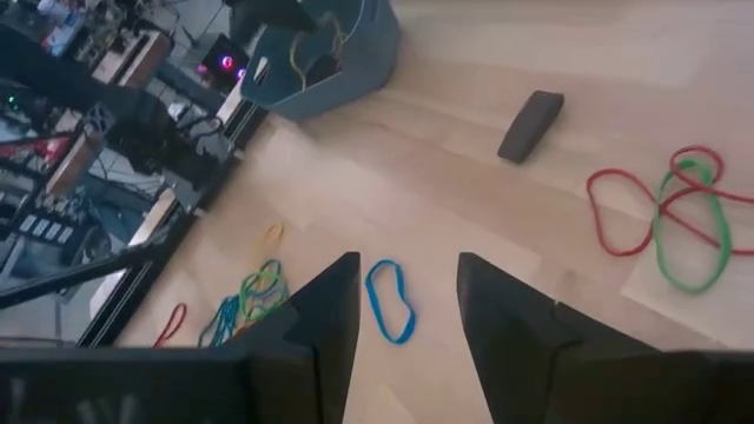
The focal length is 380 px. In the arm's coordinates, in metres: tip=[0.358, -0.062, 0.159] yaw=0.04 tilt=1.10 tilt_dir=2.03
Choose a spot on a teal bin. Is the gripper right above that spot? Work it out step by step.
Teal bin: at (362, 19)
Going straight down, the gripper lands at: (575, 371)
Offset right in the image ≈ -0.089 m
Offset up in the image ≈ 0.328 m
Image right, in the arm's axes = (cos(yaw), sin(yaw)) = (cos(0.04), sin(0.04)) = (0.999, 0.040)
Image up, in the arm's axes = (-sin(yaw), cos(yaw)) = (-0.040, 0.999)
Move = offset right × image right + offset up × image up = -0.089 × (0.999, 0.040) + 0.328 × (-0.040, 0.999) = (-0.102, 0.324) m
Target = tip + move = (0.358, -0.062) + (-0.102, 0.324) = (0.256, 0.262) m
Length of the move = √((-0.102)² + 0.324²) = 0.340 m
Lined up (within 0.02 m)? 0.340 ≥ 0.02, so no
